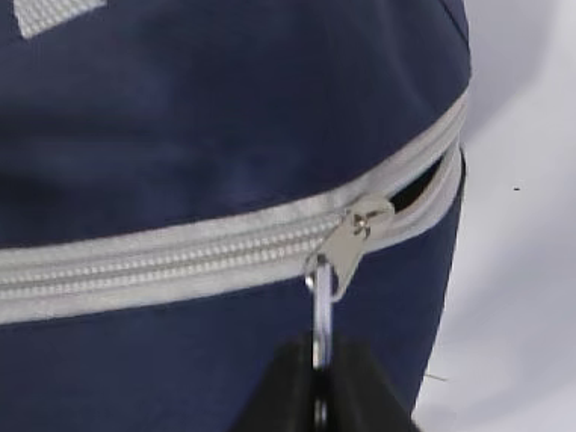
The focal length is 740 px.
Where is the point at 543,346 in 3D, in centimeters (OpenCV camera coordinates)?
(11.3, 5.8, 32.2)

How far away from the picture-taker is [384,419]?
91mm

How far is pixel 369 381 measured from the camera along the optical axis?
0.100 meters

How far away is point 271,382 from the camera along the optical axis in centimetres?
10.1

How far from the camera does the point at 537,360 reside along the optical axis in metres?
0.323

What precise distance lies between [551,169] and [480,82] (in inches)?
2.06

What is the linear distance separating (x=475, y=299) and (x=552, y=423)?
2.47 inches

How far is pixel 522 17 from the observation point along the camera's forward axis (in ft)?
1.110

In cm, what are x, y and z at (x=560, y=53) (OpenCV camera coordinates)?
(12.3, -7.3, 33.2)

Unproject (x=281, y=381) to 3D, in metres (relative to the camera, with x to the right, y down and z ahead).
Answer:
(-0.001, 0.023, 0.101)

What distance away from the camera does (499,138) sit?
33.6 cm

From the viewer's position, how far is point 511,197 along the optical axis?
1.089 ft

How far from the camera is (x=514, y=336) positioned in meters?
0.326

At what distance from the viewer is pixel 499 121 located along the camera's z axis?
0.337 m
